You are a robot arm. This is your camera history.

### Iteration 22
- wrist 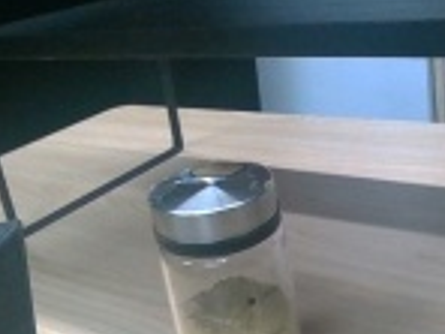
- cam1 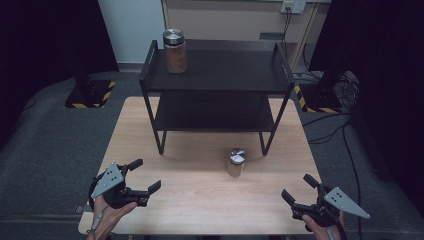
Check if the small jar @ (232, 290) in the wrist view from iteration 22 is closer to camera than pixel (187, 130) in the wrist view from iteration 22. yep

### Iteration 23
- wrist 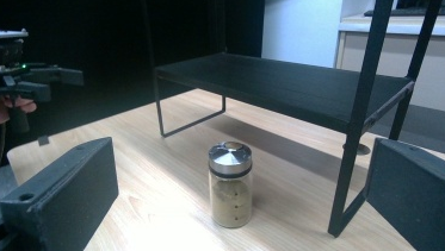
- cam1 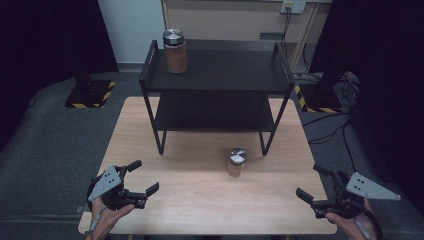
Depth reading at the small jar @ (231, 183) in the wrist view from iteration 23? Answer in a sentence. The distance from the camera to the small jar @ (231, 183) in the wrist view from iteration 23 is 40.6 cm.
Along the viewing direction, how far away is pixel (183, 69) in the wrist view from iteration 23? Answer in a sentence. The z-distance from the camera to pixel (183, 69) in the wrist view from iteration 23 is 61.6 cm.
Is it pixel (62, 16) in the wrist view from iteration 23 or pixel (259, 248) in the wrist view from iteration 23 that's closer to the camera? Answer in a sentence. Between pixel (62, 16) in the wrist view from iteration 23 and pixel (259, 248) in the wrist view from iteration 23, the lens is nearest to pixel (259, 248) in the wrist view from iteration 23.
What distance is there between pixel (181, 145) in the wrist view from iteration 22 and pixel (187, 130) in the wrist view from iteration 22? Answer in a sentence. The 3D distance between pixel (181, 145) in the wrist view from iteration 22 and pixel (187, 130) in the wrist view from iteration 22 comes to 8.5 cm.
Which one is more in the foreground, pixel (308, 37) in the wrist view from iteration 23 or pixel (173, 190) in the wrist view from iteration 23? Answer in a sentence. Checking pixel (308, 37) in the wrist view from iteration 23 against pixel (173, 190) in the wrist view from iteration 23, the one with less depth is pixel (173, 190) in the wrist view from iteration 23.
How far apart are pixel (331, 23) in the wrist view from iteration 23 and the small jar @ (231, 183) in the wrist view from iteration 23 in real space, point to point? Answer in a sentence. Pixel (331, 23) in the wrist view from iteration 23 and the small jar @ (231, 183) in the wrist view from iteration 23 sit about 153.2 cm from each other.
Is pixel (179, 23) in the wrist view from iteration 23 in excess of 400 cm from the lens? nope
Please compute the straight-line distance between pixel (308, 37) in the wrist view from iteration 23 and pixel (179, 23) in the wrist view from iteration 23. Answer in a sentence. distance from pixel (308, 37) in the wrist view from iteration 23 to pixel (179, 23) in the wrist view from iteration 23 is roughly 84.6 cm
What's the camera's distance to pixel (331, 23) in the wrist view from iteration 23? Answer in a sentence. Measured from the camera, pixel (331, 23) in the wrist view from iteration 23 is 159.2 cm away.
